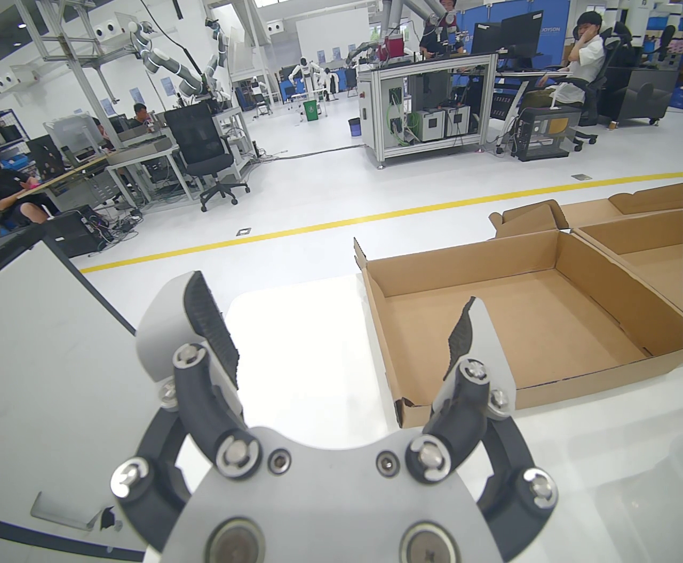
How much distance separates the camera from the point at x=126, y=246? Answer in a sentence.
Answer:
The point at x=126, y=246 sits 2.58 meters from the camera.
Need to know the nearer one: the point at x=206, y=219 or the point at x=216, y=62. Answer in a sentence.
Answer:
For the point at x=206, y=219 versus the point at x=216, y=62, closer to the camera is the point at x=206, y=219.
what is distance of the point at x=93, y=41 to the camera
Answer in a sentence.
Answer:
Looking through the camera, the point at x=93, y=41 is about 2.75 meters away.
